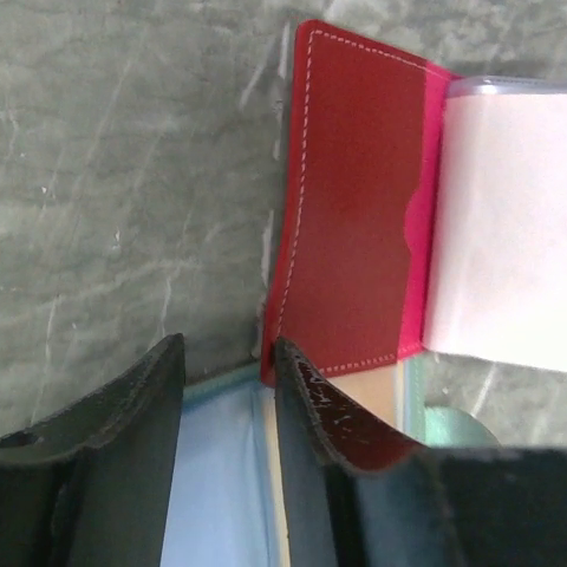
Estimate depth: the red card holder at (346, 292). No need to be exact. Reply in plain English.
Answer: Along the camera's viewing axis, the red card holder at (346, 292) is 17 centimeters out.
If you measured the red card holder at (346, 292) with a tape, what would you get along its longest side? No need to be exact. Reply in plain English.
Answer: In the real world, the longest dimension of the red card holder at (346, 292) is about 11 centimeters.
